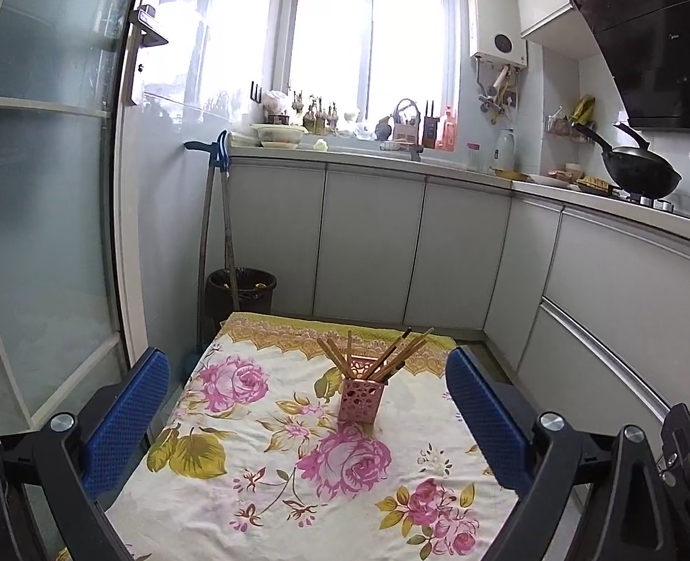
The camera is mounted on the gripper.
Figure out the depth difference between the surface at (x=259, y=71) and the closer surface at (x=224, y=430)
In cm, please. No need to be exact. Answer: 96 cm more distance.
How much is the distance from the surface at (x=155, y=463) to the surface at (x=199, y=369)? In cm, please. No need to be exact. Answer: ~28 cm
Which is nearer to us in this shot, the surface at (x=432, y=193) or the surface at (x=155, y=463)? Answer: The surface at (x=155, y=463) is in front.
From the camera, how far is the surface at (x=199, y=369)? In cm, please. No need to be exact. Answer: About 66 cm.
What is the depth value of the surface at (x=375, y=222)? In cm, please. No need to be exact. Answer: I'd say 136 cm.
Need depth of the surface at (x=544, y=199) from the camera. In cm, please. No need to be exact. Answer: Maybe 107 cm.
